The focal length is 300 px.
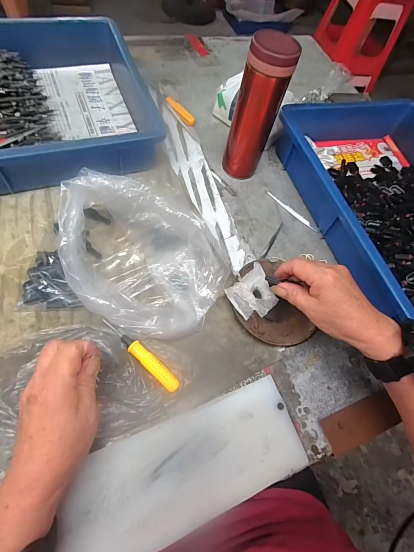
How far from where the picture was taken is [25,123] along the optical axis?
39.6cm

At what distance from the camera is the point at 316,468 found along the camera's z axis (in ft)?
2.96

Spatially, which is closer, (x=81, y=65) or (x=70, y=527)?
(x=70, y=527)

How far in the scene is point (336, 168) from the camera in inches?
21.16

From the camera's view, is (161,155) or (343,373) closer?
(343,373)

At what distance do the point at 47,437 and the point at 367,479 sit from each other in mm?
1049

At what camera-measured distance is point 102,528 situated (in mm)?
258

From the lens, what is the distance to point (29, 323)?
33.8 cm

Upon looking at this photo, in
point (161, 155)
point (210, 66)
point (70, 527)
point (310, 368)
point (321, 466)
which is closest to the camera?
point (70, 527)

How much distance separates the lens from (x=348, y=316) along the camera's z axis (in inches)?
11.42

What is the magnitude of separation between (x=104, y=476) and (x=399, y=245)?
44.4 centimetres

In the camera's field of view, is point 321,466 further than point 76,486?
Yes

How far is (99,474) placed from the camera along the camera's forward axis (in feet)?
0.90

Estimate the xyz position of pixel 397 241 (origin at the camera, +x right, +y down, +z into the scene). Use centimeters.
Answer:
(26.2, -4.7, 41.2)

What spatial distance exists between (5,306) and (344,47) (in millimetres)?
2056

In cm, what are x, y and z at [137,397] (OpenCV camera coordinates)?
(-7.4, 12.8, 31.5)

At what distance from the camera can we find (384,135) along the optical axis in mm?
600

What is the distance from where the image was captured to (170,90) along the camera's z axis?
0.57 m

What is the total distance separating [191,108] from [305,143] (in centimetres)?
23.9

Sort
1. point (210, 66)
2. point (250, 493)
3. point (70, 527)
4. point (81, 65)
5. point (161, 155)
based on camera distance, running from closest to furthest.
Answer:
1. point (70, 527)
2. point (250, 493)
3. point (161, 155)
4. point (81, 65)
5. point (210, 66)

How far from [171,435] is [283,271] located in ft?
0.69

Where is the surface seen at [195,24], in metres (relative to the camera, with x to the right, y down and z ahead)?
(-0.079, -1.776, 2.107)

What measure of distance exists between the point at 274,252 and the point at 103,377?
0.929 ft
